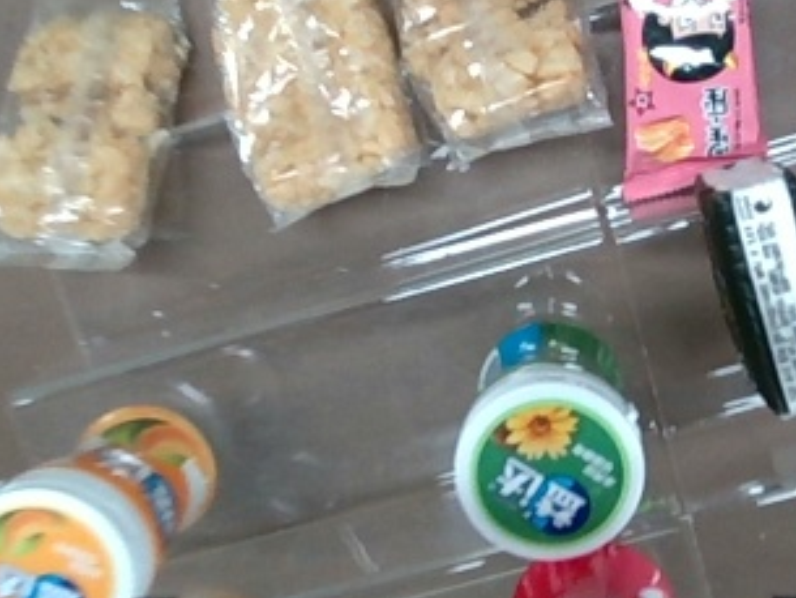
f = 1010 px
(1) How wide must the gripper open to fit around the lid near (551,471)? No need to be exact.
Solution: Close to 53 millimeters.
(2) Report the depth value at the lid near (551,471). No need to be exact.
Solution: The camera is 285 millimeters from the lid near (551,471).
